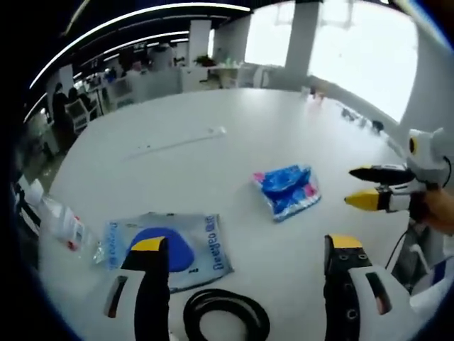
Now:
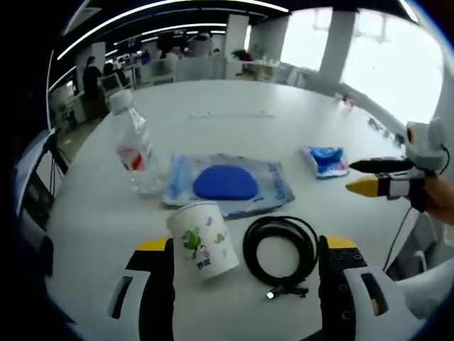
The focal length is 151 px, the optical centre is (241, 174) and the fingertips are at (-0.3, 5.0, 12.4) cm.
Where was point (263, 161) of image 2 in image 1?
[199, 215]
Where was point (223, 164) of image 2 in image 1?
[153, 227]
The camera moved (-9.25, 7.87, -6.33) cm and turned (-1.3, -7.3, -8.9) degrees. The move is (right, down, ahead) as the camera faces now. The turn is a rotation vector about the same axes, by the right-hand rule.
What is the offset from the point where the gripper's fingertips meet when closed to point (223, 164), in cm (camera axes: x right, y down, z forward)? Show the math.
Match in image 1: (153, 227)
Lens distortion: too large to triangulate
Depth: about 28.9 cm
Right of the camera = (x - centre x) * depth / focal length = (223 - 241) * 28.9 / 151 = -3.4 cm
Down from the camera = (y - centre y) * depth / focal length = (164 - 174) * 28.9 / 151 = -1.9 cm
From the fingertips = (right, down, depth) - fingertips = (-3.4, -1.9, 28.9) - (-0.3, 5.0, 12.4) = (-3.1, -6.9, 16.5) cm
If I closed now, would that point be between the fingertips? no
